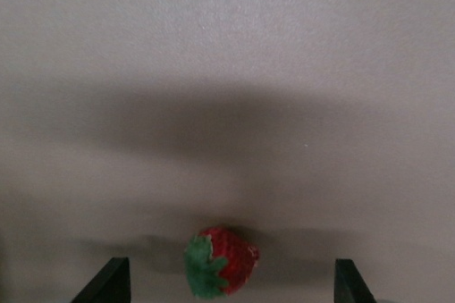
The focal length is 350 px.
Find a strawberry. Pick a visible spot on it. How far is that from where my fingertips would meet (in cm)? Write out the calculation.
Where the fingertips would meet: pixel (233, 266), depth ≈ 16.4 cm
Strawberry: pixel (221, 260), depth ≈ 15.3 cm
Forward = object depth - fingertip depth = 15.3 - 16.4 = -1.1 cm
Right of the fingertips ≈ -0.5 cm
Down from the fingertips ≈ -0.7 cm
Straight-line distance = √(forward² + right² + down²) = √((-1.1)² + (-0.5)² + (-0.7)²) = 1.4 cm
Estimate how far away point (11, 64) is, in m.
0.151
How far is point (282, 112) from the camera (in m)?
0.164
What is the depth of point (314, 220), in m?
0.177
